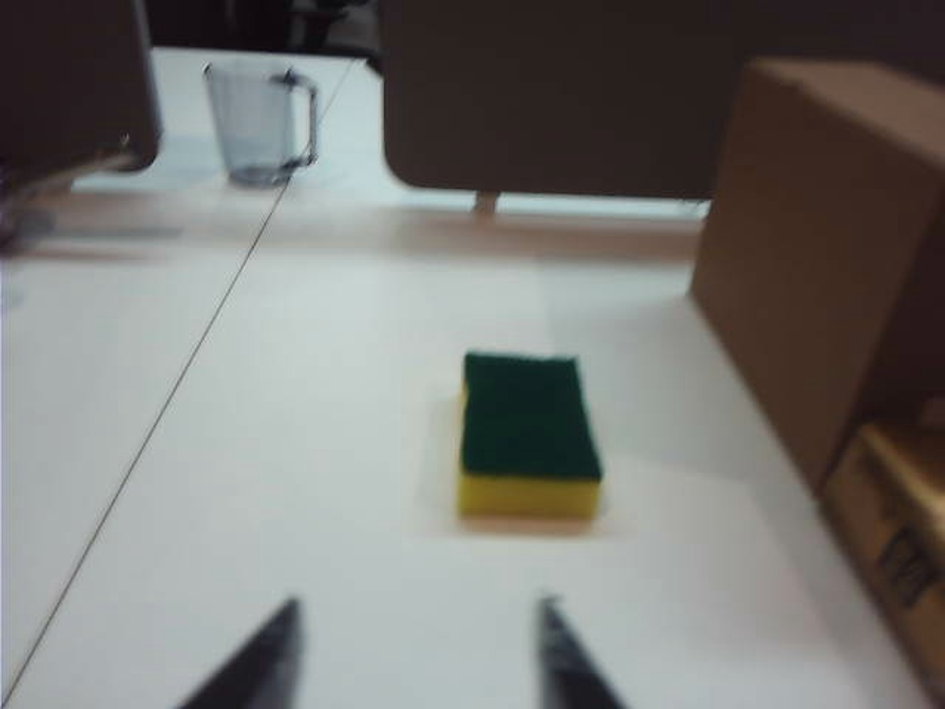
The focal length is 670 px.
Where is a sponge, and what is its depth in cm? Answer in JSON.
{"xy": [529, 461], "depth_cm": 32.8}
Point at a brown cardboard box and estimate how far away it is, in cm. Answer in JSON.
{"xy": [818, 281], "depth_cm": 36.1}
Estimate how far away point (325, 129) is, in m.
0.900
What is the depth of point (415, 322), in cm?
48.9
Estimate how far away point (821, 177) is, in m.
0.360
